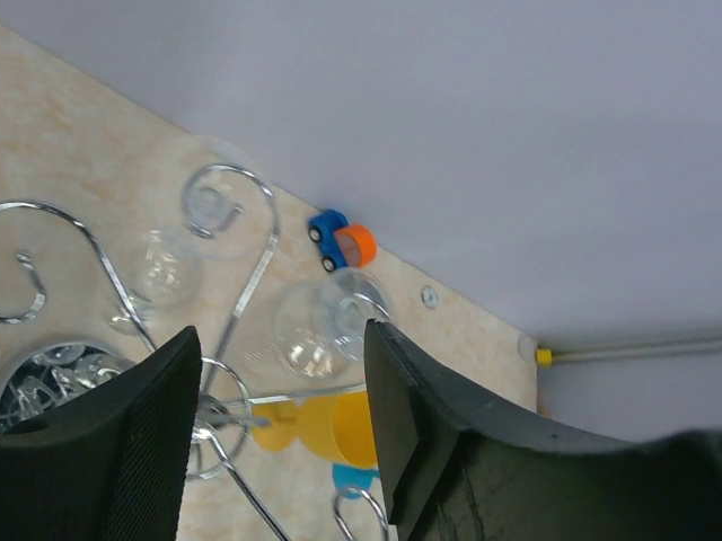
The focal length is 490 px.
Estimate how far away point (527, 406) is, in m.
0.943
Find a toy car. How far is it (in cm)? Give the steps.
Position in the image: (345, 241)
Opposite edges: (320, 249), (366, 227)
Size in the image = √((366 - 320)² + (249 - 227)²) = 51 px
Actual size ≈ 7.3 cm
Distance = focal length × actual size / size in the image = 490 × 7.3 / 51 = 70.1 cm
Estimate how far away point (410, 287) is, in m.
0.827
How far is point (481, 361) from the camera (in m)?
0.891
